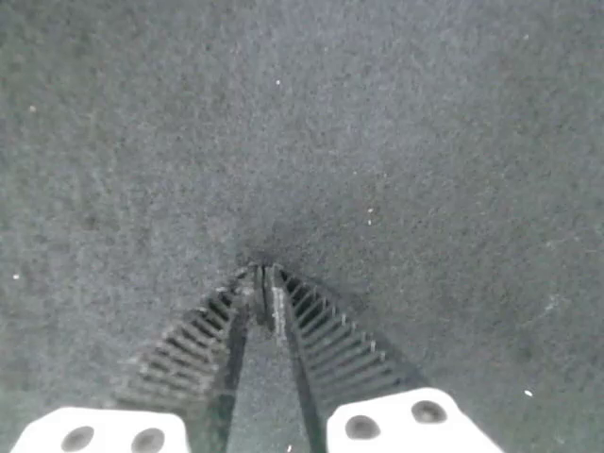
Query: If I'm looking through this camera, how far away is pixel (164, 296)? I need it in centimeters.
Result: I'd say 12.0 centimeters.
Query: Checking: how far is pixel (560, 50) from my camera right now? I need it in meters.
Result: Roughly 0.110 meters.
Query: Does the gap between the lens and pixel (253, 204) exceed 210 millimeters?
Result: No.
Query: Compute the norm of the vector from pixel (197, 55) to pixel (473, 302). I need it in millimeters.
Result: It comes to 102 millimeters.
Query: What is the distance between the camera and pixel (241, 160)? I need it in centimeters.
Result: Estimated at 11.2 centimeters.
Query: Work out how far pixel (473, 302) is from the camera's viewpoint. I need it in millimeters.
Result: About 127 millimeters from the camera.
